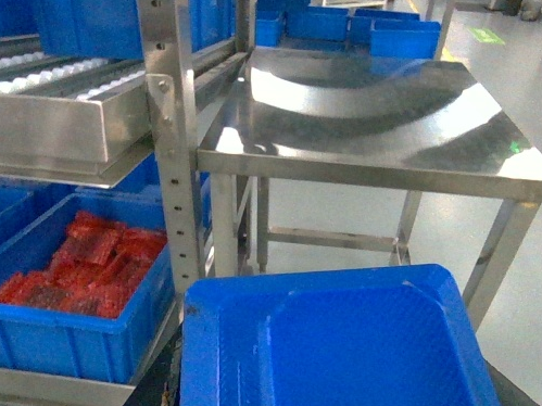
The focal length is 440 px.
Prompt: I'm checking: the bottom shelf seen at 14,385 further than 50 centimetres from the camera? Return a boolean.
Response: true

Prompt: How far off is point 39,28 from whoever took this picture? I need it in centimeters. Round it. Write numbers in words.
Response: ninety-four centimetres

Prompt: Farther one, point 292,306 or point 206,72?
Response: point 206,72

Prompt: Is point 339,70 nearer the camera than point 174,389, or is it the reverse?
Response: point 174,389

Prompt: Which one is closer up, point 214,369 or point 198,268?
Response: point 214,369

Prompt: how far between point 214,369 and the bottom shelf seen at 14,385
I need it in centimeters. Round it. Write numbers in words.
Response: ninety-five centimetres

